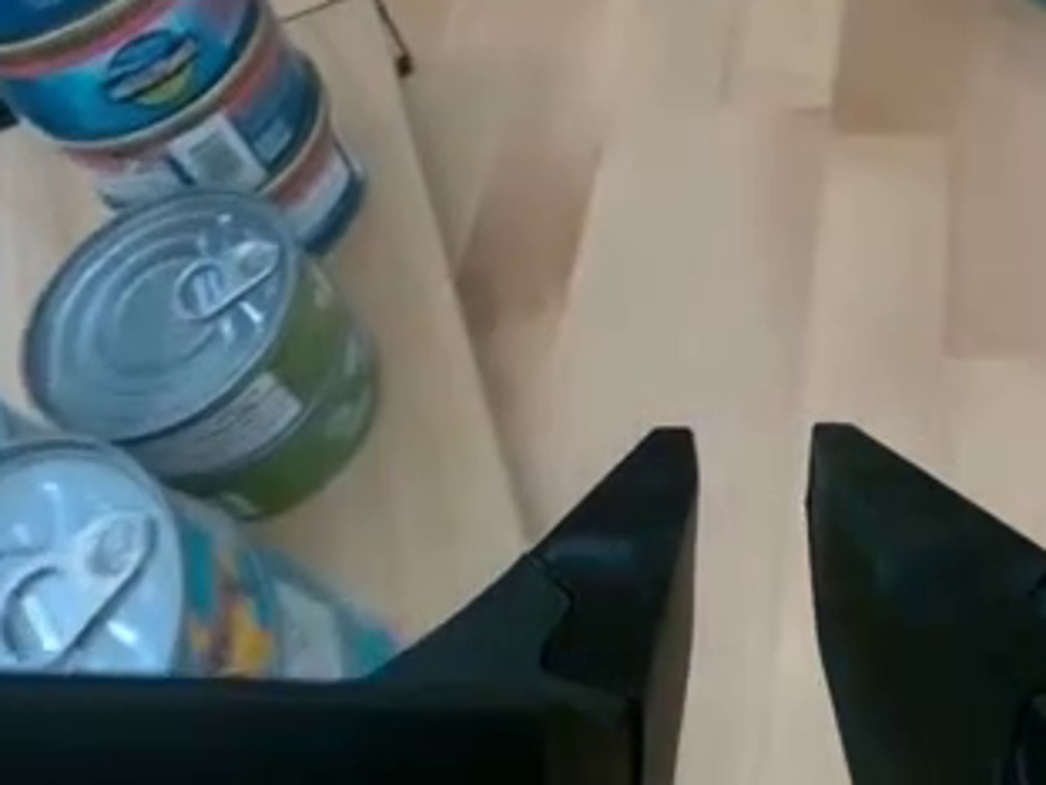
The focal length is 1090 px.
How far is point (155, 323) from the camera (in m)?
0.309
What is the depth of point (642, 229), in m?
0.423
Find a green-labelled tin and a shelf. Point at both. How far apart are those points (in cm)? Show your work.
Green-labelled tin: at (199, 343), depth ≈ 30.1 cm
Shelf: at (440, 410), depth ≈ 34.7 cm
Gap across the image ≈ 6.3 cm
Depth gap = 34.7 - 30.1 = 4.6 cm
Distance = √(gap across the image² + depth gap²) = √(6.3² + 4.6²) = 7.8 cm
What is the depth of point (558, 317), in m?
0.408
